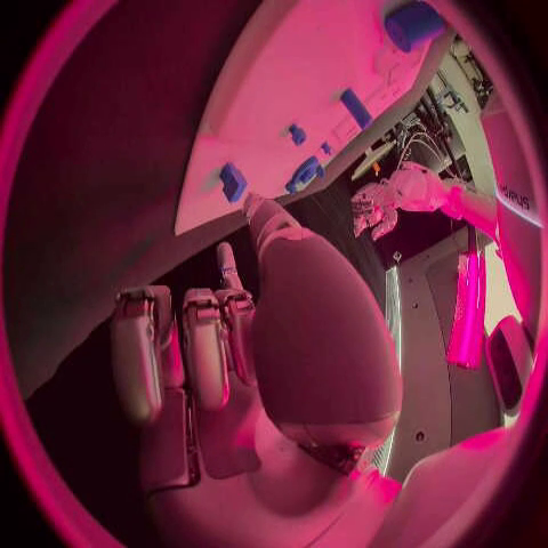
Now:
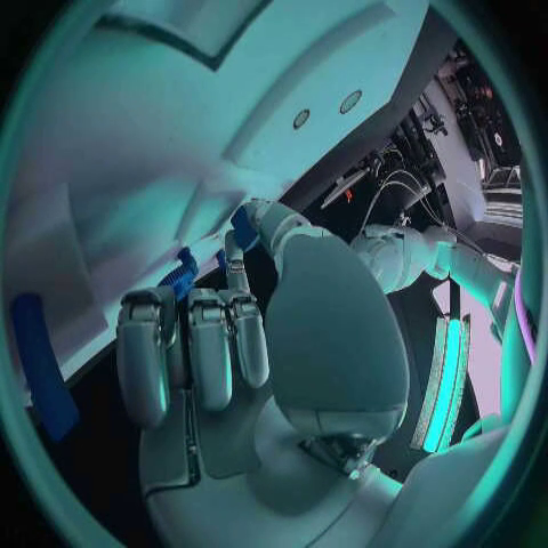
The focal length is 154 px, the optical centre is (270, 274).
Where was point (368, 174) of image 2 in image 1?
[394, 146]
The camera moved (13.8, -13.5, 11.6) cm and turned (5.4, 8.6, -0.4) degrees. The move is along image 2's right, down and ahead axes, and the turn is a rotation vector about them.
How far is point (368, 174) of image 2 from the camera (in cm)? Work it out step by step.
In image 1: (394, 146)
Lens distortion: too large to triangulate
Depth by eye: about 112.7 cm
